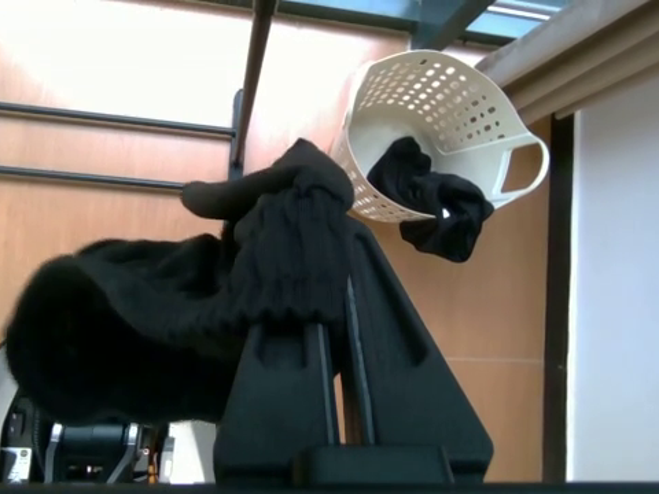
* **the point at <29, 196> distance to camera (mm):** 1017
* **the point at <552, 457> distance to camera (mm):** 1240
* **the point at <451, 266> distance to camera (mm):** 1249
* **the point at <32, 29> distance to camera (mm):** 1033
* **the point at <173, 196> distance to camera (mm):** 1098
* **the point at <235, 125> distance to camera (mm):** 1129
